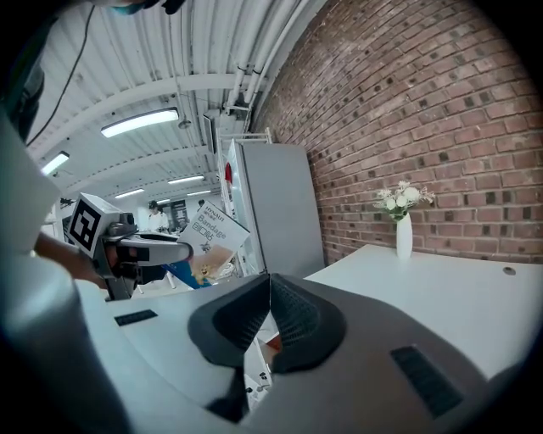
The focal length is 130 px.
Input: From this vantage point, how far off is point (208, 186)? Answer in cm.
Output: 406.8 cm.
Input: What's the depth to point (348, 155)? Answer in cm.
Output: 67.7 cm.
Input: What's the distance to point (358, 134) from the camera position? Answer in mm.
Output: 573 mm.
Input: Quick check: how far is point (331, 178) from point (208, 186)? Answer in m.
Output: 4.208 m.
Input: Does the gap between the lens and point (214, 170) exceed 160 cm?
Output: Yes.
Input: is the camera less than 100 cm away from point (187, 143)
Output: No.
